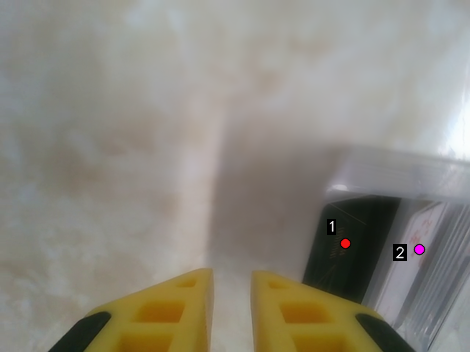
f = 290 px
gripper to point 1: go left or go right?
right

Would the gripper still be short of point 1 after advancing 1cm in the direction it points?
yes

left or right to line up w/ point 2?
right

